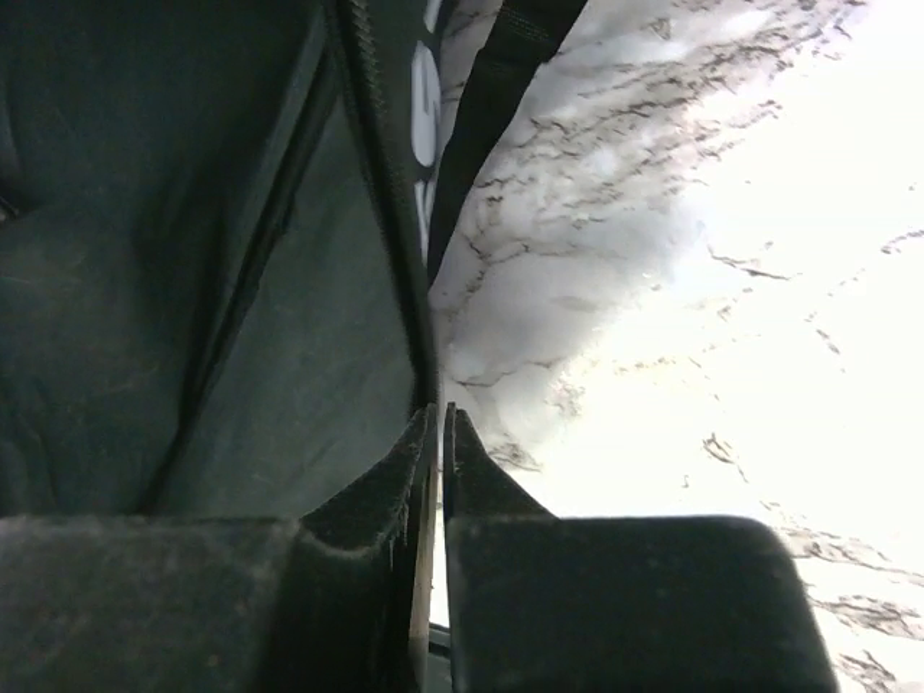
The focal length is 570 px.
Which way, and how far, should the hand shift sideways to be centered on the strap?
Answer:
Right 0.031 meters
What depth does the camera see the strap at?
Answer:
~0.206 meters
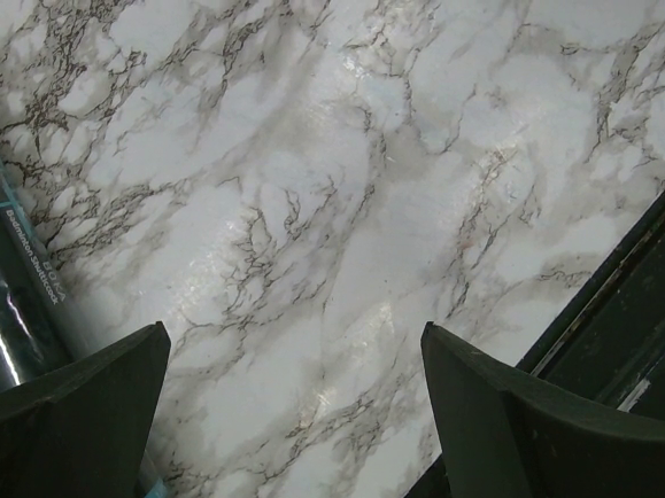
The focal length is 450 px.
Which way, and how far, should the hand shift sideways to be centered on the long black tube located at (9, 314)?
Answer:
Left 0.173 meters
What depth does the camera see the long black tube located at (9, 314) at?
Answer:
~0.263 meters
